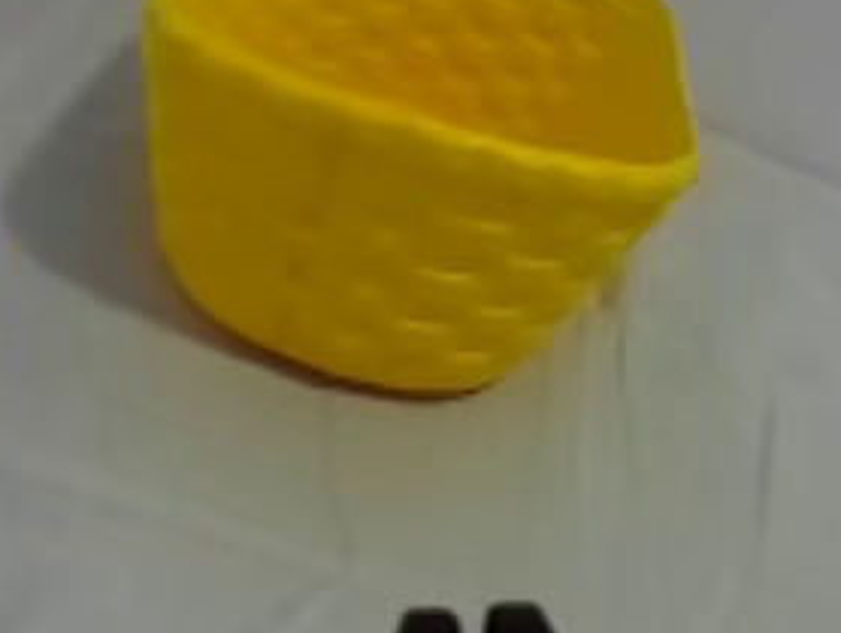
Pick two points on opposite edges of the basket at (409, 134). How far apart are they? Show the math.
True span ~ 18.2 cm
Opposite edges: (144, 10), (631, 253)
Span in pixels = sqrt((631 - 144)**2 + (253 - 10)**2) = 544 px
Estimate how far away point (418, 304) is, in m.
0.392
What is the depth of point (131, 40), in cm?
57.0
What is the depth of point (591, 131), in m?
0.504
